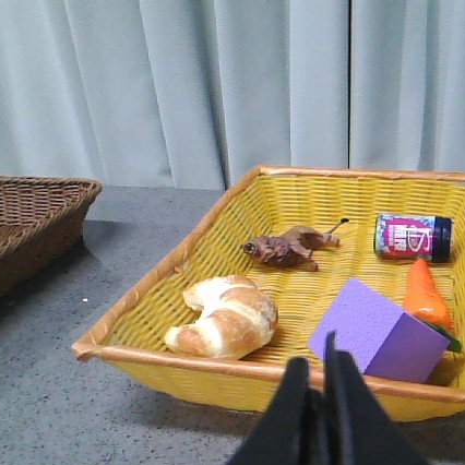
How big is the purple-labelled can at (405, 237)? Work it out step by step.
Physical size ≈ 7.6 cm
Opposite edges: (375, 235), (450, 240)
Size in the image = sqrt((450 - 375)^2 + (240 - 235)^2) = 75 px
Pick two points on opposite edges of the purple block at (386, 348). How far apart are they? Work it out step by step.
Physical size ≈ 8.1 cm
Opposite edges: (327, 311), (428, 374)
Size in the image = sqrt((428 - 327)^2 + (374 - 311)^2) = 119 px
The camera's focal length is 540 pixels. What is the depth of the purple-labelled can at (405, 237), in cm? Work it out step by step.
Depth = focal length * physical size / size in the image = 540 * 7.6 / 75 = 54.7 cm
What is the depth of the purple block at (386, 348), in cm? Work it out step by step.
Depth = focal length * physical size / size in the image = 540 * 8.1 / 119 = 36.8 cm
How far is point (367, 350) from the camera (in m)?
0.344
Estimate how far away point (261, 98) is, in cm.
77.1
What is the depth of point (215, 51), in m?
0.761
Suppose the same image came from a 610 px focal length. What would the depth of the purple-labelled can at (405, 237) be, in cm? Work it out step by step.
Depth = focal length * physical size / size in the image = 610 * 7.6 / 75 = 61.8 cm
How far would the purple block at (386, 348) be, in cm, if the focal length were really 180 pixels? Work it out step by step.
Depth = focal length * physical size / size in the image = 180 * 8.1 / 119 = 12.3 cm
